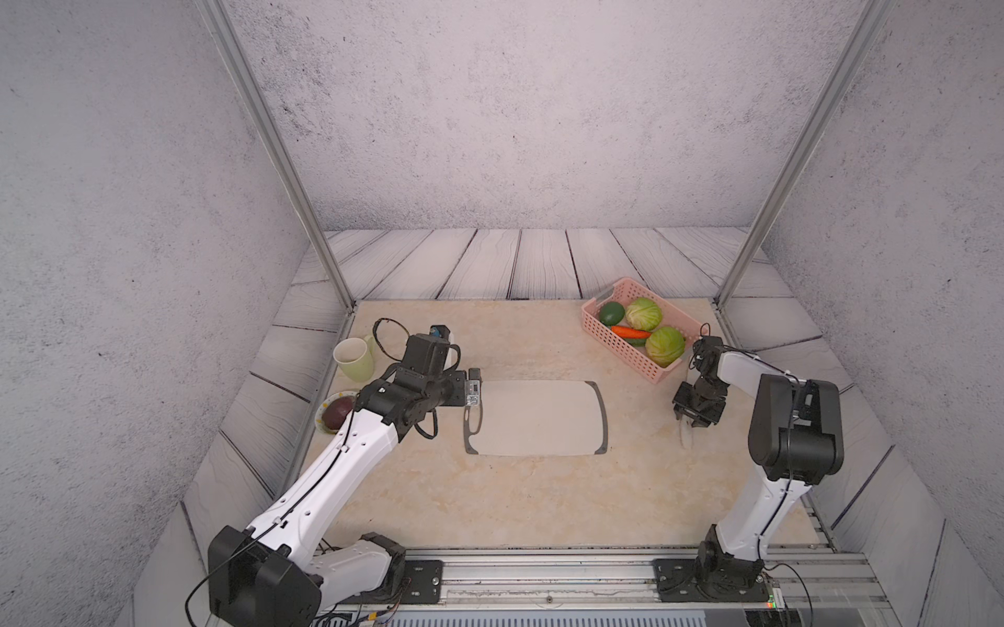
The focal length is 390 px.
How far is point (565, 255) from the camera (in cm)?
114.1
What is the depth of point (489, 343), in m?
1.14
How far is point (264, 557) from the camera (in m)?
0.43
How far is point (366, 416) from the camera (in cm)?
51.9
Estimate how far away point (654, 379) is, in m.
1.02
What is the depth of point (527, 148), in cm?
92.0
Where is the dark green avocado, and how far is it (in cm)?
(611, 313), 115.0 cm
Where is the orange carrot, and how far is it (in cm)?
(626, 333), 112.3 cm
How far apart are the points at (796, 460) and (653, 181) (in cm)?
71.0
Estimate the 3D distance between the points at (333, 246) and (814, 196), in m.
1.21
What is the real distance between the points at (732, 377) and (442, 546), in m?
0.65
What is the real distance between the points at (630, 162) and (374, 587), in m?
1.00
